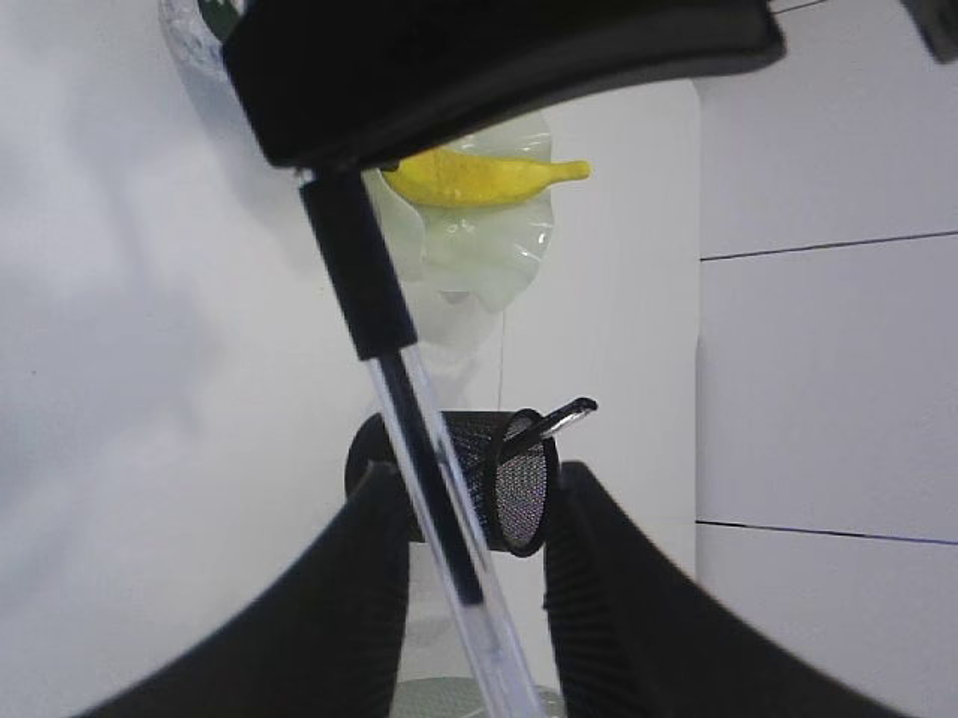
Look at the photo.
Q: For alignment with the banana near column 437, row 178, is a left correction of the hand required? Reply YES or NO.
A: YES
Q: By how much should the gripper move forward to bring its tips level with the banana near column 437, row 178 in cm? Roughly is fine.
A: 37 cm
